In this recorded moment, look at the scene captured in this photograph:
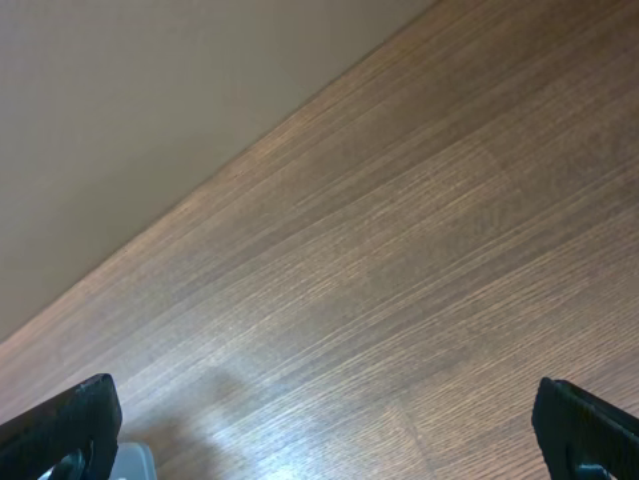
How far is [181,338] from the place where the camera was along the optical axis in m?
0.432

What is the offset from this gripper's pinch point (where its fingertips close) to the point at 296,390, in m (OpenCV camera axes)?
(-0.023, 0.094, 0.277)

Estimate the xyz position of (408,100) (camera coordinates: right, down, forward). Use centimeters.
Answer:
(8.3, -13.0, 39.8)

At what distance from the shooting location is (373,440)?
0.336 m

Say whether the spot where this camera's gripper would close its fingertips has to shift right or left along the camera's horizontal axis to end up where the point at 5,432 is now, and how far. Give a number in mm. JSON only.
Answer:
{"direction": "left", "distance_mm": 51}

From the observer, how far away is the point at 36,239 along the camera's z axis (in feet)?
1.399

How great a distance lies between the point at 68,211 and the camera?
0.417 metres

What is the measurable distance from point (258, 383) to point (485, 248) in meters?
0.227

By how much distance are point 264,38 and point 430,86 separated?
15.4cm

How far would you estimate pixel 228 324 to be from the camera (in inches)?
16.34

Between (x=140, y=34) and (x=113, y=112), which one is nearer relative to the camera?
(x=140, y=34)

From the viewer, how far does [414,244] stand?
0.361 meters

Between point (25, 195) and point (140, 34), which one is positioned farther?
point (25, 195)

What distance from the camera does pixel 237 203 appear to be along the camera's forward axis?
44.7 centimetres

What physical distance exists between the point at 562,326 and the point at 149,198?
0.396 meters

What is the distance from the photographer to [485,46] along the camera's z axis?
0.381m

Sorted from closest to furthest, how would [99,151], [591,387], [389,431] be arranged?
[591,387] → [389,431] → [99,151]

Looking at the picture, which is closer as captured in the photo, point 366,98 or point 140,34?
point 140,34

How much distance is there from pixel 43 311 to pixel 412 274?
17.29 inches

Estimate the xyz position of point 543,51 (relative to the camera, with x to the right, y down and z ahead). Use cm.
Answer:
(19.2, -16.1, 35.9)

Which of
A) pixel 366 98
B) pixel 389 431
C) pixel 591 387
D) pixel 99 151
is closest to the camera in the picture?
pixel 591 387

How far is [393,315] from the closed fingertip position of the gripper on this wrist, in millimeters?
267

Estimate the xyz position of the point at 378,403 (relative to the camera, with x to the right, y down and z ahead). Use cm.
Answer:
(4.7, 13.0, 34.1)

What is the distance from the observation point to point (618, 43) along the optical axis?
13.20 inches

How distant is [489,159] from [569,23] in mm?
137

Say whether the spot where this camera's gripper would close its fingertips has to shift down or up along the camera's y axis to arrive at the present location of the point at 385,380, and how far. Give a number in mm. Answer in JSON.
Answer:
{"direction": "down", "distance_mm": 78}

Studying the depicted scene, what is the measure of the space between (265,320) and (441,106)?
252 mm
